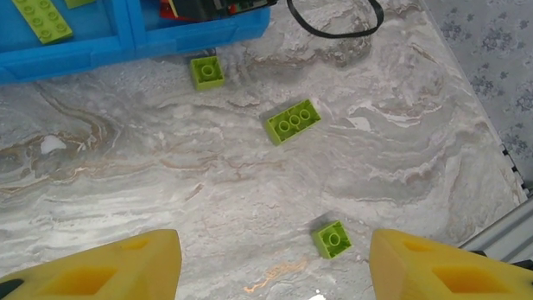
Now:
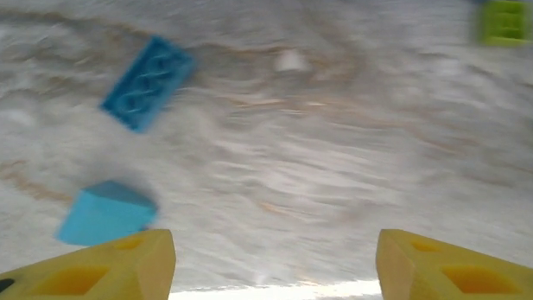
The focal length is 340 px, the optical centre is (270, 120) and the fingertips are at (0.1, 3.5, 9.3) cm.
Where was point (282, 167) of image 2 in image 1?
[64, 226]
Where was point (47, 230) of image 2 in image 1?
out of view
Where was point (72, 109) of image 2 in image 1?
out of view
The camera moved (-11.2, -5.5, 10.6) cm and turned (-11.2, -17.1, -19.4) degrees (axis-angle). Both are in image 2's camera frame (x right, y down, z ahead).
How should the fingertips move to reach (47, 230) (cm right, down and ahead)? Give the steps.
Match in image 1: out of view, so can't triangulate
Estimated depth ≈ 23.7 cm
Right of the camera ≈ -15.8 cm
Down from the camera ≈ 7.8 cm
Offset = (right, down, depth) − fingertips = (-15.8, 7.8, 23.7) − (0.1, 3.5, 9.3) = (-15.9, 4.3, 14.4) cm
If I closed now, would that point be between the fingertips? no
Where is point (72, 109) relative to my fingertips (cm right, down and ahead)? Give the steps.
Match in image 1: out of view, so can't triangulate
Estimated depth ≈ 24.4 cm
Right of the camera ≈ -14.4 cm
Down from the camera ≈ -0.8 cm
Offset = (right, down, depth) − fingertips = (-14.4, -0.8, 24.4) − (0.1, 3.5, 9.3) = (-14.5, -4.3, 15.1) cm
If I closed now, would that point be between the fingertips? no
